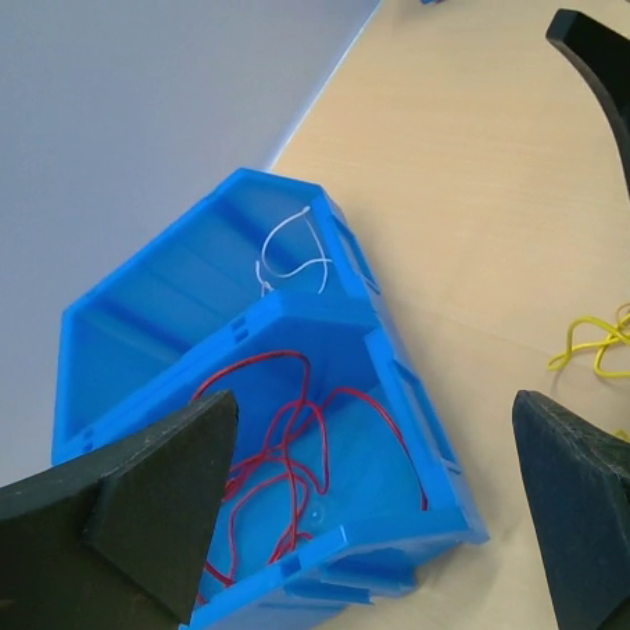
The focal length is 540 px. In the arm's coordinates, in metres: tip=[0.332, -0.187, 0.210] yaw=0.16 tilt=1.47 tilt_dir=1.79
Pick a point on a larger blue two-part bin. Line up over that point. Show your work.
Larger blue two-part bin: pixel (186, 308)
Where the gripper would land: (568, 536)
Error right in the picture ~ -0.282 m
Error up in the picture ~ 0.214 m
Picture right, in the arm's axes = (cos(yaw), sin(yaw)) = (cos(0.16), sin(0.16)) = (0.987, 0.159)
Picture up, in the arm's axes = (-sin(yaw), cos(yaw)) = (-0.159, 0.987)
Move = error right * picture right + error up * picture up = -0.282 * (0.987, 0.159) + 0.214 * (-0.159, 0.987) = (-0.312, 0.166) m
Target = tip + move = (0.332, -0.187) + (-0.312, 0.166) = (0.020, -0.021) m
Length of the move = sqrt((-0.312)**2 + 0.166**2) = 0.353 m
Lined up before the move (within 0.02 m)? 0.353 >= 0.02, so no
